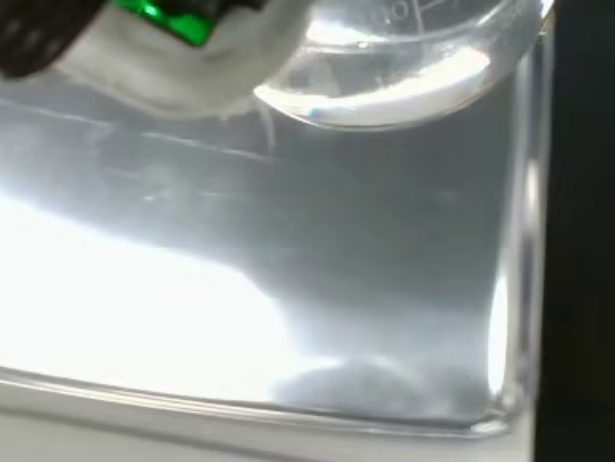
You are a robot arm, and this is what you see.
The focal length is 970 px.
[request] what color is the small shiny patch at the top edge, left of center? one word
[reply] Green
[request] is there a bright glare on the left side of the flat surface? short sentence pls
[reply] Yes, there's a big white glare on the left side.
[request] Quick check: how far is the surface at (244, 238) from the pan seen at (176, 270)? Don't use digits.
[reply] two centimetres
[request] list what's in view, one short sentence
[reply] A shiny tray with a raised rim, part of a clear rounded vessel, a blurry white rounded object and a dark ridged part at the top left.
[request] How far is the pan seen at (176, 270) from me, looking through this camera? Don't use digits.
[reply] twenty-three centimetres
